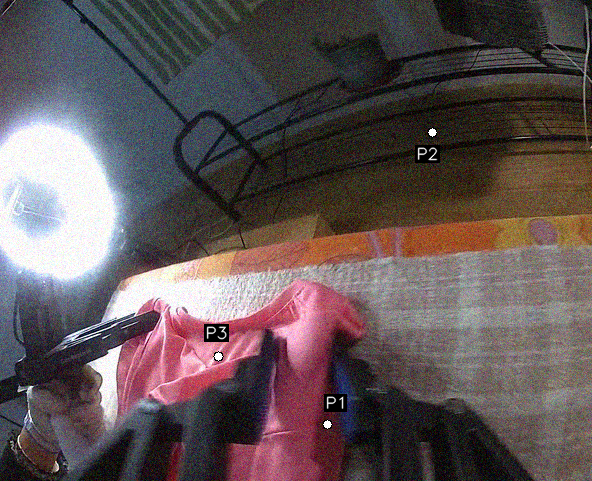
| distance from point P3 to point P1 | 8.4 centimetres |
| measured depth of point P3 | 14.6 centimetres |
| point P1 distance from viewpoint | 9.1 centimetres |
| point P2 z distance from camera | 65.4 centimetres |
